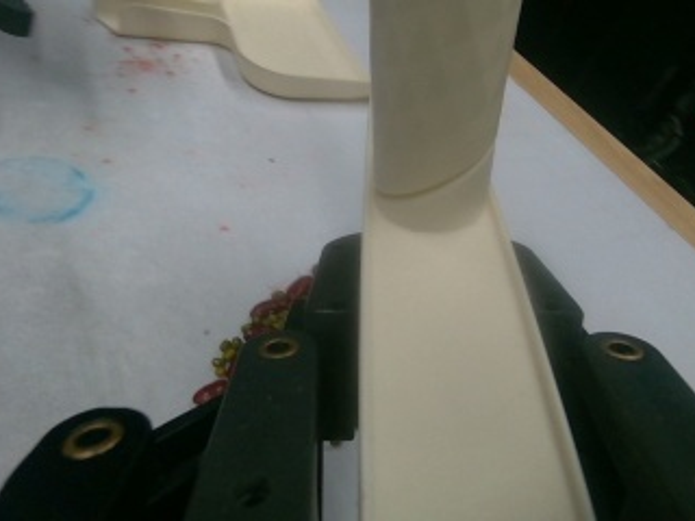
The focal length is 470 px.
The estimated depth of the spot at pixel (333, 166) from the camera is 29 cm.
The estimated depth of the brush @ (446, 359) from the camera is 7 cm.
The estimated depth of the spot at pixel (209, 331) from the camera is 20 cm.
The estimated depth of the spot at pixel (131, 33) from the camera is 33 cm.
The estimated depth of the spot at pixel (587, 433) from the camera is 6 cm.
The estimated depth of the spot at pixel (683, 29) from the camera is 130 cm.
